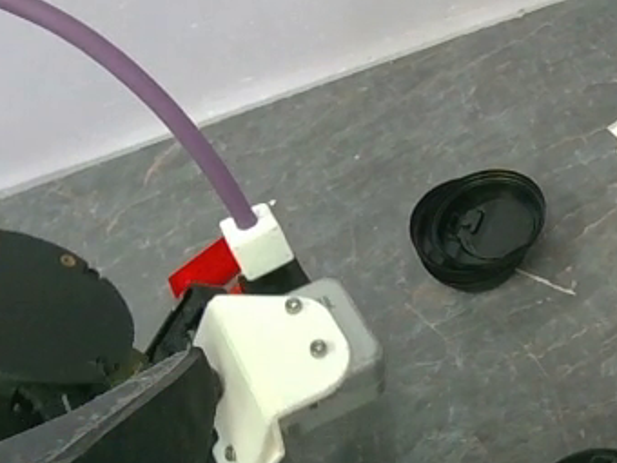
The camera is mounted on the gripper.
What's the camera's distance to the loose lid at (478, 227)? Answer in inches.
Around 23.5 in

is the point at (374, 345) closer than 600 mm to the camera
Yes

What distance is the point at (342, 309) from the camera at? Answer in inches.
Around 10.7 in

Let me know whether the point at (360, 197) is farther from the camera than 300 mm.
Yes

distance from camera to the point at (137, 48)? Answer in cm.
Around 90.7 cm

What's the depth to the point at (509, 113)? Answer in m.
Around 0.705 m

